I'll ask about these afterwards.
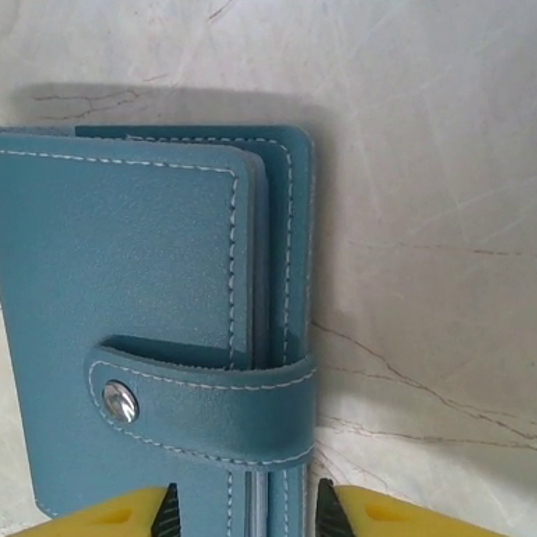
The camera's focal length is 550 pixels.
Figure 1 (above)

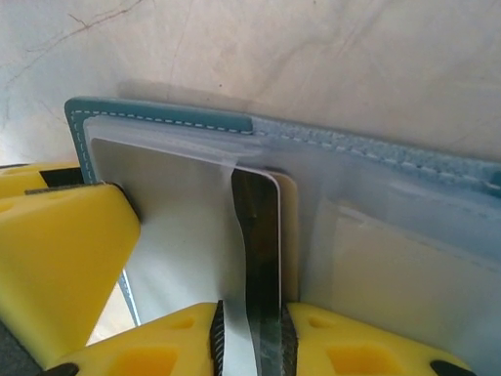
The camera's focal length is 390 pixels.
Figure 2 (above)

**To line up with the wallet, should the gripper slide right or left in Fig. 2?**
right

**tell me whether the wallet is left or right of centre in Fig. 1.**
left

